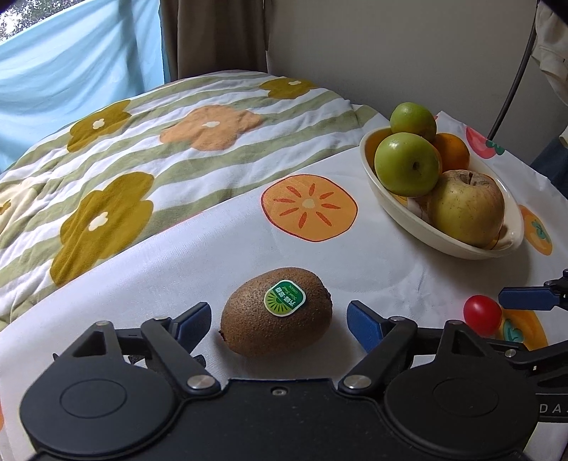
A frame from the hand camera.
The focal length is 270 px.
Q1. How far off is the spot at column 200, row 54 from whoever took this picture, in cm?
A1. 100.2 centimetres

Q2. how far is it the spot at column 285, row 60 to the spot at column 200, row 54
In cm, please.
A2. 42.8 centimetres

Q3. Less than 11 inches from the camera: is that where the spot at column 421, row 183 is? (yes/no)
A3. Yes

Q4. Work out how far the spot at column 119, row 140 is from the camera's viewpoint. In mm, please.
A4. 639 millimetres

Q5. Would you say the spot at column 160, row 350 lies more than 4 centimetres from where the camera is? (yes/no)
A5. Yes

